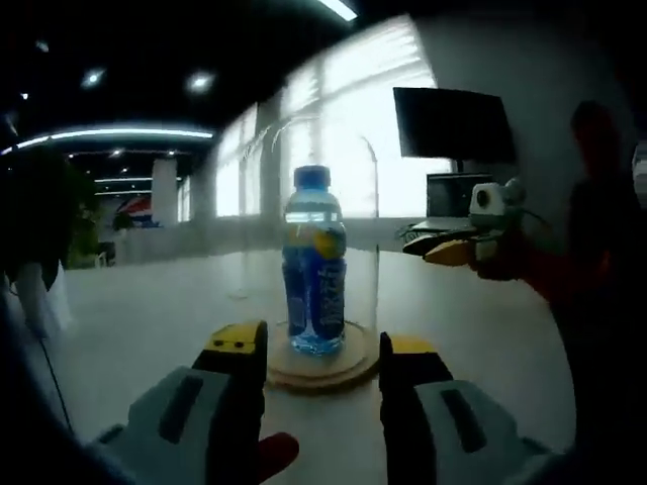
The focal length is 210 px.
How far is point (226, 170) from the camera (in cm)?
343.3
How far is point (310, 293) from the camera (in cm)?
20.7
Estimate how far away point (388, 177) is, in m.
1.461
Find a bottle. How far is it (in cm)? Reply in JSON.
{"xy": [315, 232], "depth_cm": 20.4}
